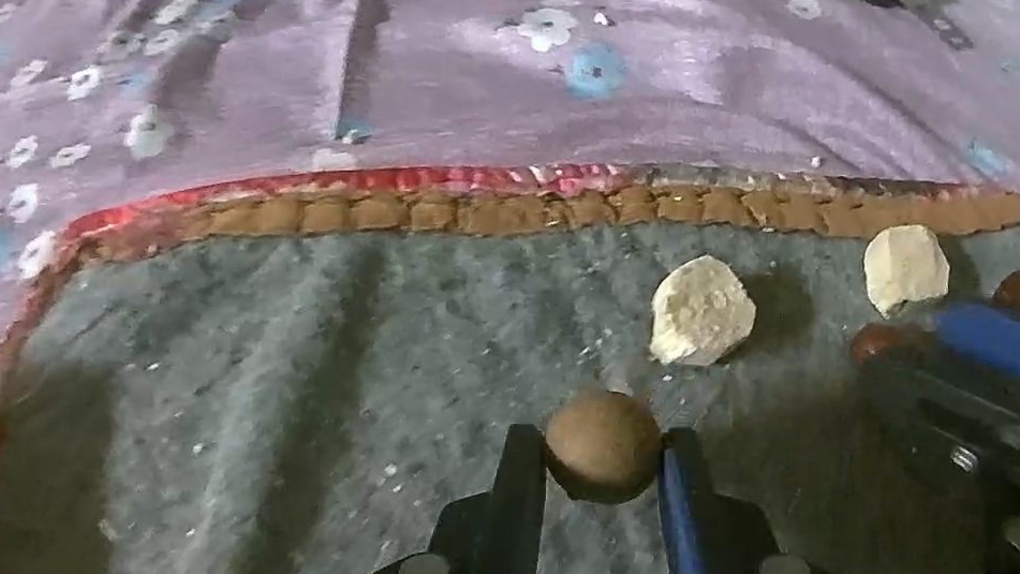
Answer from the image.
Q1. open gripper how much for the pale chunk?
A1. 28 mm

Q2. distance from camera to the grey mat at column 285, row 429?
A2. 144 mm

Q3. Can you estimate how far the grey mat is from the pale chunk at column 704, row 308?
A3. 106 mm

